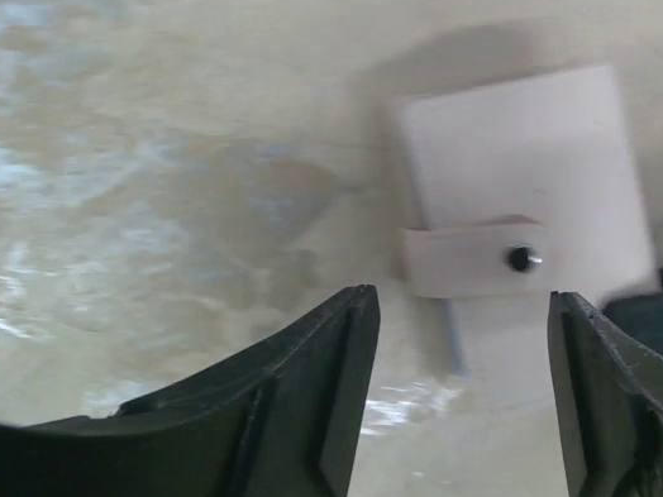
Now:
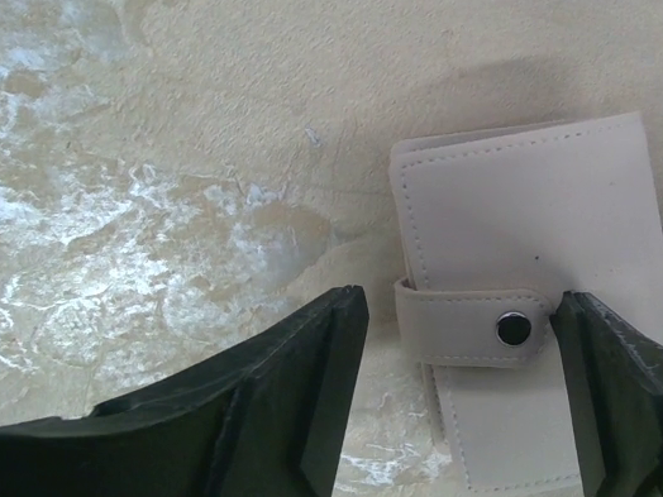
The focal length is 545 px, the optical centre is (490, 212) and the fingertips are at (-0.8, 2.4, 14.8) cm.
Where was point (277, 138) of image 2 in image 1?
[281, 96]
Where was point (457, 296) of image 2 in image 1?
[464, 232]
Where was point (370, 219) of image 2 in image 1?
[372, 173]
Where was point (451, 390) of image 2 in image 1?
[461, 321]
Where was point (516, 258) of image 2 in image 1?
[517, 193]
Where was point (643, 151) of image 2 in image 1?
[614, 95]
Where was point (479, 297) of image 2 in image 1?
[486, 232]
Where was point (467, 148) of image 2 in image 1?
[467, 97]
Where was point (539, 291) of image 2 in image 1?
[540, 222]
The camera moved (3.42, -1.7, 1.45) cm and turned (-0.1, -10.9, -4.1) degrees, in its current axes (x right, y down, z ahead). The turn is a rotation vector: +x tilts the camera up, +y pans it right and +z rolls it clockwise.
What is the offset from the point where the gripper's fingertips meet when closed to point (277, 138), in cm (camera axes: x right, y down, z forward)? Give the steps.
Same point in image 1: (281, 96)
Lens distortion: small
With the camera's turn undone = (281, 96) rotated by (0.1, 10.9, 4.1) degrees = (401, 91)
Disparity in x = 401 - 277 = 124 px
Pixels from centre = 401 - 490 = -89 px
Depth = (focal length · move right - pixels from centre · move ahead) / disparity = (545 · 3.42 - (-89) · 1.45) / 124 = (1863.9 - (-129.05)) / 124 = 1992.95 / 124 = 16.1 cm
Right of the camera = (x - centre x) · depth / focal length = (277 - 490) · 16.1 / 545 = -6.3 cm
Down from the camera = (y - centre y) · depth / focal length = (138 - 212) · 16.1 / 545 = -2.2 cm
From the fingertips = (right, down, depth) - fingertips = (-6.3, -2.2, 16.1) - (-0.8, 2.4, 14.8) = (-5.5, -4.6, 1.3) cm
Would closing now pinch that exact spot? no
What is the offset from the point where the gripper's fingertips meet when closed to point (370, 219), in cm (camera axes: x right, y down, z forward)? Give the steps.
Same point in image 1: (372, 173)
Lens distortion: small
With the camera's turn undone = (372, 173) rotated by (0.1, 10.9, 4.1) degrees = (480, 168)
Disparity in x = 480 - 370 = 110 px
Pixels from centre = 480 - 490 = -10 px
Depth = (focal length · move right - pixels from centre · move ahead) / disparity = (545 · 3.42 - (-10) · 1.45) / 110 = (1863.9 - (-14.5)) / 110 = 1878.4 / 110 = 17.1 cm
Right of the camera = (x - centre x) · depth / focal length = (370 - 490) · 17.1 / 545 = -3.8 cm
Down from the camera = (y - centre y) · depth / focal length = (219 - 212) · 17.1 / 545 = 0.2 cm
From the fingertips = (right, down, depth) - fingertips = (-3.8, 0.2, 17.1) - (-0.8, 2.4, 14.8) = (-3.0, -2.2, 2.3) cm
Would closing now pinch that exact spot? no
